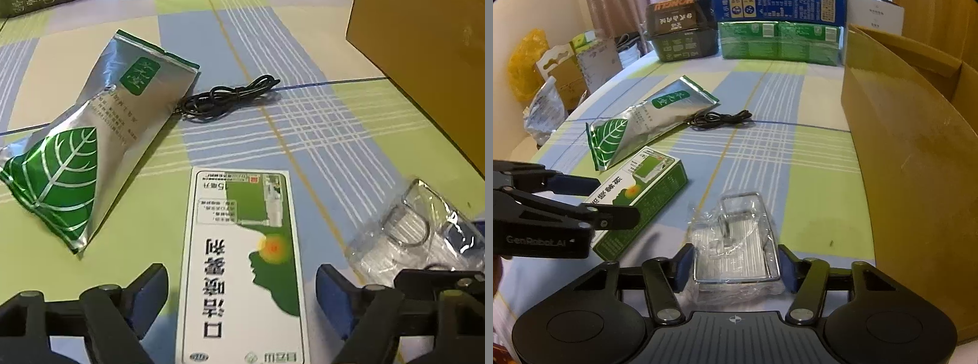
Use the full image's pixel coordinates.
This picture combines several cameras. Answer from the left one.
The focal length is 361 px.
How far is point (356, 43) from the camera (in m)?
0.372
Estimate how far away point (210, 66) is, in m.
0.325
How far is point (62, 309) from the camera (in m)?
0.086
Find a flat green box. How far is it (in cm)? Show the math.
Location: (246, 261)
Edge pixels: (182, 268), (300, 270)
Size in the image = sqrt((300 - 182)^2 + (270 - 268)^2) = 118 px
Physical size ≈ 4.6 cm
Depth = focal length * physical size / size in the image = 361 * 4.6 / 118 = 14.1 cm
